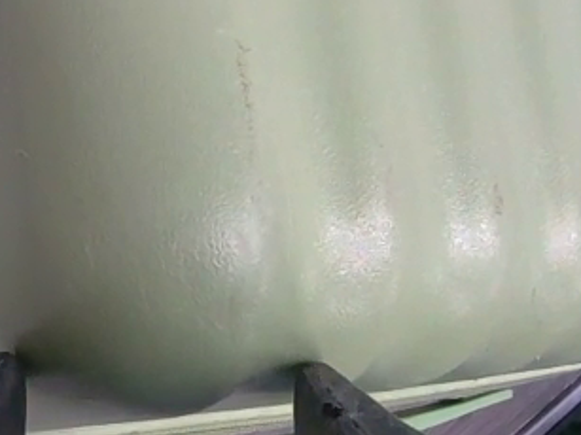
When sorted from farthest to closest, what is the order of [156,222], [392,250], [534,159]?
1. [534,159]
2. [392,250]
3. [156,222]

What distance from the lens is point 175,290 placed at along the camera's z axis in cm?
13.2

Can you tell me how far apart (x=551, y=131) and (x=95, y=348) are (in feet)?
0.382

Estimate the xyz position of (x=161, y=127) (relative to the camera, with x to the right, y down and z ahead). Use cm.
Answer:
(-2.1, -1.5, 13.3)

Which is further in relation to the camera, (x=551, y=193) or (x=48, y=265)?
(x=551, y=193)

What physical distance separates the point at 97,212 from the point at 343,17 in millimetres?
61

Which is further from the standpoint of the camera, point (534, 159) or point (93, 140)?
point (534, 159)

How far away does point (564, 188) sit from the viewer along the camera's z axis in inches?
7.68

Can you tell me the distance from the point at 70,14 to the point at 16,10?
0.036ft

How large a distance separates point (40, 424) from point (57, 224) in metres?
0.067

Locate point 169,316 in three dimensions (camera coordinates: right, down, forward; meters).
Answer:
(-0.020, 0.016, 0.133)

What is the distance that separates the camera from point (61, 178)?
0.433ft

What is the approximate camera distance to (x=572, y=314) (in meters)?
0.201

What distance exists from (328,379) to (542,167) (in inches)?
3.41

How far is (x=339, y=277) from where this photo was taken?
0.483 feet

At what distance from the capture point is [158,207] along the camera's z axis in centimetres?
13.2

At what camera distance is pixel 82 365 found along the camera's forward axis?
0.138m

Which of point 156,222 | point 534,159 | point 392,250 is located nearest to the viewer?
point 156,222

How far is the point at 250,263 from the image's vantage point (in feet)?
0.446

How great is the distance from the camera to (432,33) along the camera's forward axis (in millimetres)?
174

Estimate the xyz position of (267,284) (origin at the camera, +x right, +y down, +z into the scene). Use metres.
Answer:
(-0.004, 0.011, 0.138)

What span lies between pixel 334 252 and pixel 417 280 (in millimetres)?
22

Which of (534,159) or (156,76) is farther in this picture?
(534,159)
